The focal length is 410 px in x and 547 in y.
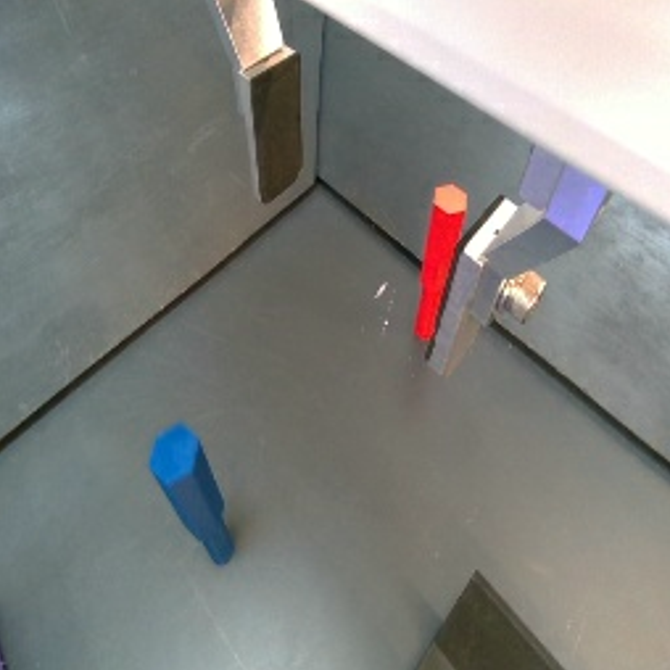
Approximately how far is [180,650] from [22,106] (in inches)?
11.68

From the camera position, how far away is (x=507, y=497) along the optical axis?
274 mm

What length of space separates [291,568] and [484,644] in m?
0.11

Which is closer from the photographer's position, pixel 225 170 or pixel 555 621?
pixel 555 621

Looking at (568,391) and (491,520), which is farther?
(568,391)

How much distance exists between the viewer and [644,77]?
60mm

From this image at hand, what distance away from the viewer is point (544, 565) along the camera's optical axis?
0.25 m

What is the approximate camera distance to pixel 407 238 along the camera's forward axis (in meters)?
0.38

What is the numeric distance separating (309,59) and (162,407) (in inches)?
10.90

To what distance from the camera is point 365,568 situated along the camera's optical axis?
0.25 metres

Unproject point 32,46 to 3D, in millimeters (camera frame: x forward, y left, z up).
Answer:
(292, 218, 156)

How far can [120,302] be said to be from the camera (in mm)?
325

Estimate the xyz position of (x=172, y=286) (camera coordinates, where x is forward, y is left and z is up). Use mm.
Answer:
(347, 137, 31)

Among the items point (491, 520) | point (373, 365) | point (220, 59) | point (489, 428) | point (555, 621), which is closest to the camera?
point (555, 621)

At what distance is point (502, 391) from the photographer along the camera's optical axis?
1.027ft

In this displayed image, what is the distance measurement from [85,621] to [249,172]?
288 millimetres

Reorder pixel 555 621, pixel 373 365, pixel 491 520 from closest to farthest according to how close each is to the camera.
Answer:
1. pixel 555 621
2. pixel 491 520
3. pixel 373 365

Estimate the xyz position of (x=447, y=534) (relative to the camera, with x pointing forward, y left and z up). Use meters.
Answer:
(0.263, -0.071, -0.095)

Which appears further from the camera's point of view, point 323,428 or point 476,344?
point 476,344

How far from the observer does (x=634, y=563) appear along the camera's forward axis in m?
0.25

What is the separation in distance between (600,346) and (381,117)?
0.23 m

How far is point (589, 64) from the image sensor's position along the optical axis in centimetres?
6.3

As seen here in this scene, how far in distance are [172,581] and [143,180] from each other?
0.23 metres
